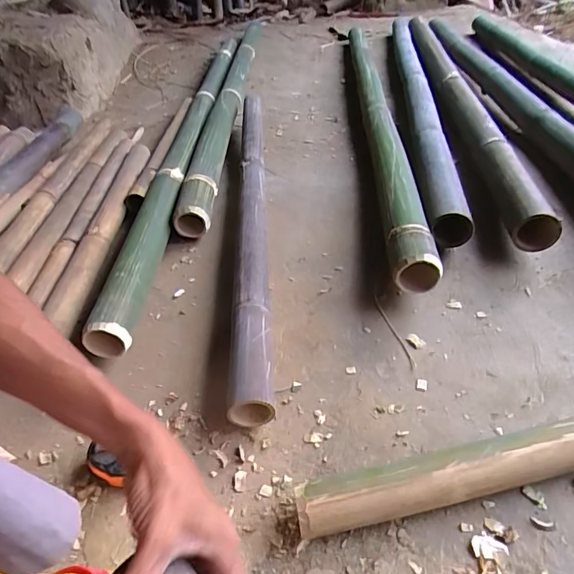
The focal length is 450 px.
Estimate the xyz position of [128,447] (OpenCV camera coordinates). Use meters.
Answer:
(-0.106, 0.107, 0.300)

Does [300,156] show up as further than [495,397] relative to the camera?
Yes

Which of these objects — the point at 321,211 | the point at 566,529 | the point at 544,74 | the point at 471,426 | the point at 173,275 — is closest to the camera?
the point at 566,529

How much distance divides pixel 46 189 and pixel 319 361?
26.53 inches

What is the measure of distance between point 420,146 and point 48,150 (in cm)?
81.9

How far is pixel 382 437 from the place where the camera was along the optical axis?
1.684ft

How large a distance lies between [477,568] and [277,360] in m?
0.315

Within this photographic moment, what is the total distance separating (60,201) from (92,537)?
65.1cm

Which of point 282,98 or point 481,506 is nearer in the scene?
point 481,506

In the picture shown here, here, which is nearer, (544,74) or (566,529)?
(566,529)

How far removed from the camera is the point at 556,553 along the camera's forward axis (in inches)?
16.32

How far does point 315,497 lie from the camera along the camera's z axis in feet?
1.404

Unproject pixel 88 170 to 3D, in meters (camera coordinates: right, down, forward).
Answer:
(-0.450, -0.265, 1.018)

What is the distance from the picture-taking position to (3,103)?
1346 millimetres

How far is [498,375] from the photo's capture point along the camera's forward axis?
1.809 ft

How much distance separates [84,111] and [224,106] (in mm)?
534

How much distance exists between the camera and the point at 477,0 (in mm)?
1319

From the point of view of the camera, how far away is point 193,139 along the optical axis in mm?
1034

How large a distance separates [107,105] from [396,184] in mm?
1294

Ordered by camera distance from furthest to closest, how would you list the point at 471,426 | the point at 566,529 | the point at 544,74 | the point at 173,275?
the point at 544,74
the point at 173,275
the point at 471,426
the point at 566,529

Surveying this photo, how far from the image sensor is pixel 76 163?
1.014 m

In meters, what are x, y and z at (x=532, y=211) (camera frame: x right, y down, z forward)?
(0.343, -0.105, 0.626)

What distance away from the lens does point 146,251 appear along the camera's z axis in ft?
2.320
